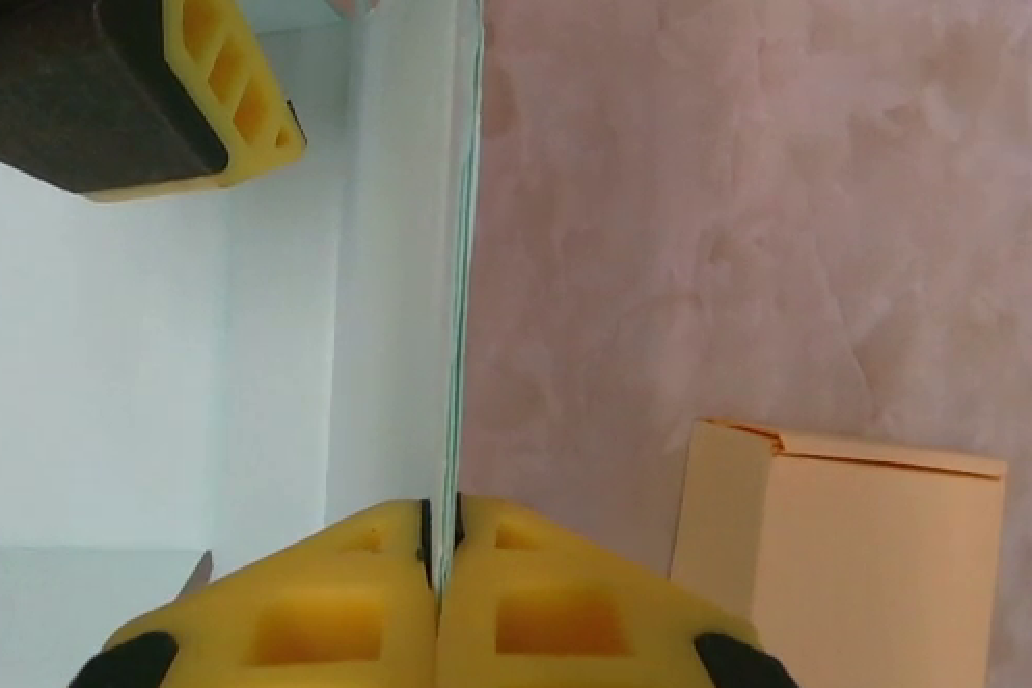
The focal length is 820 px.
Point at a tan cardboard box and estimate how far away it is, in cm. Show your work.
Location: (852, 549)
Edges: (673, 561), (993, 601)
Span in pixels = √((993 − 673)² + (601 − 561)²) = 322 px
Physical span ≈ 11.1 cm
Depth = focal length × physical span / span in pixels = 820 × 11.1 / 322 = 28.3 cm
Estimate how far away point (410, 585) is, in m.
0.070
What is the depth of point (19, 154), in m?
0.136
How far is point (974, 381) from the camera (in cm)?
33.6
